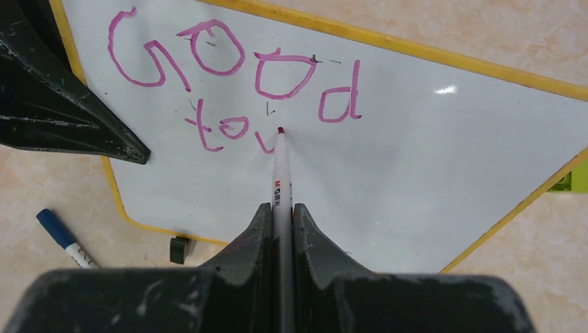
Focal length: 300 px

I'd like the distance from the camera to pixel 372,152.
189 mm
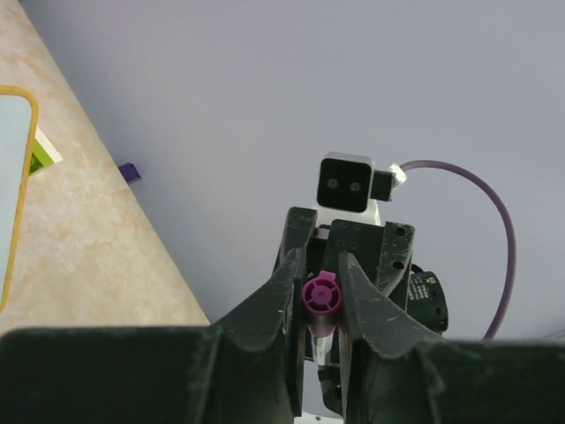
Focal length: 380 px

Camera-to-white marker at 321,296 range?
114 mm
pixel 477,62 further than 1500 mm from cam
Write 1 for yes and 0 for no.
0
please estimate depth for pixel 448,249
680 mm
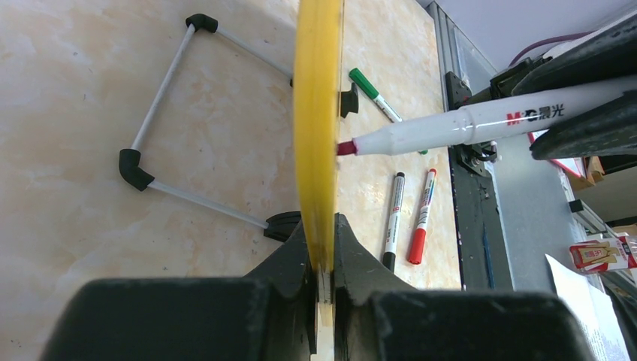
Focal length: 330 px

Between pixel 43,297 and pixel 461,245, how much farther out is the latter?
255 mm
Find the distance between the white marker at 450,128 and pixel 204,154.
185 mm
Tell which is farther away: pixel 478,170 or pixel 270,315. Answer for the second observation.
pixel 478,170
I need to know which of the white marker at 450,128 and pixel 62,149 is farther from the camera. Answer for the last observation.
pixel 62,149
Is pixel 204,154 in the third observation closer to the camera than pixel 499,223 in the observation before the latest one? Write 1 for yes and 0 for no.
1
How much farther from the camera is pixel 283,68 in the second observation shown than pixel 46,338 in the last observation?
631 mm
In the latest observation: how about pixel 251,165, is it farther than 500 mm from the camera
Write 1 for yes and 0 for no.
0
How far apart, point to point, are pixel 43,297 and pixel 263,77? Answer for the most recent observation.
217 mm
